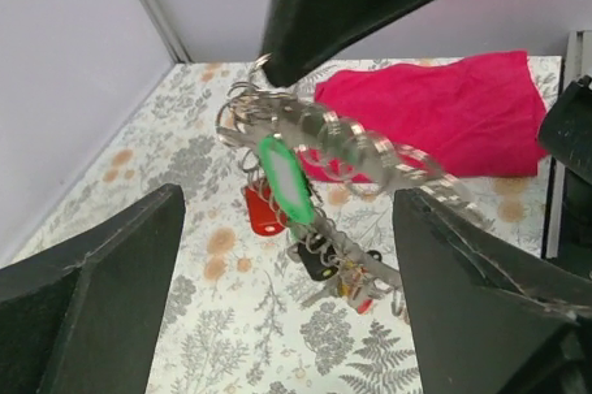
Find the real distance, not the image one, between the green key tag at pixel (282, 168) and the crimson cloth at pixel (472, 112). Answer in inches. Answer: approx. 20.1 inches
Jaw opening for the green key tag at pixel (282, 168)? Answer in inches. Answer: approx. 0.6 inches
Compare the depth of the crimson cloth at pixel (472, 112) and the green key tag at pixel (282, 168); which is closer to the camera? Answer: the green key tag
